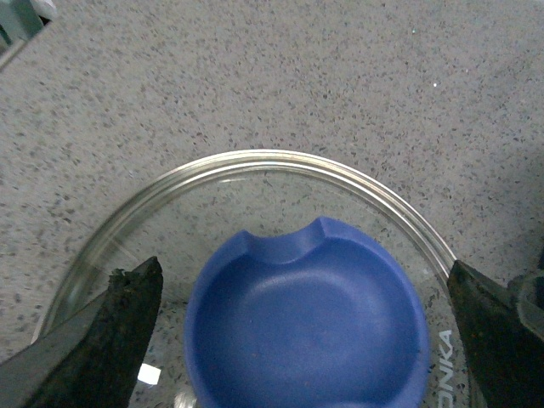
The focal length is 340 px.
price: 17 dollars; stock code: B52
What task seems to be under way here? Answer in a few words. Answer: Grasping or placing a lid
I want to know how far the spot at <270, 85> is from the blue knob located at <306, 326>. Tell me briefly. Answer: The spot at <270, 85> and the blue knob located at <306, 326> are 14.7 centimetres apart.
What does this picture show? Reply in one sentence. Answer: A close-up view of a round, clear glass lid with a metal rim and a blue piece in its middle, resting on a speckled grey surface, with dark gripper fingers at the sides.
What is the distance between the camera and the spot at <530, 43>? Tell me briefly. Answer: The depth of the spot at <530, 43> is 25.7 centimetres.
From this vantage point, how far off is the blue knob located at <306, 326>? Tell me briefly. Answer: Along the camera's viewing axis, the blue knob located at <306, 326> is 8.8 centimetres out.
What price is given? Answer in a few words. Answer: 17 dollars
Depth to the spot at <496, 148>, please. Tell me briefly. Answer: The camera is separated from the spot at <496, 148> by 19.4 centimetres.
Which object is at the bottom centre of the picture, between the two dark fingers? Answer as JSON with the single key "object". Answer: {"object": "blue lid knob"}
